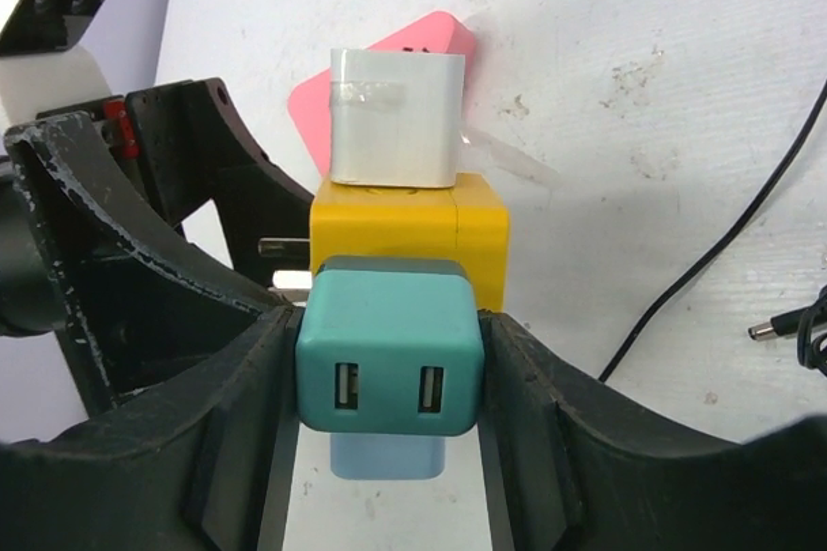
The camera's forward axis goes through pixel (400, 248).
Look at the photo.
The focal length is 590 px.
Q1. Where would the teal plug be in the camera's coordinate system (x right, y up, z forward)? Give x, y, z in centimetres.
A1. (-0.2, -2.1, 12.1)

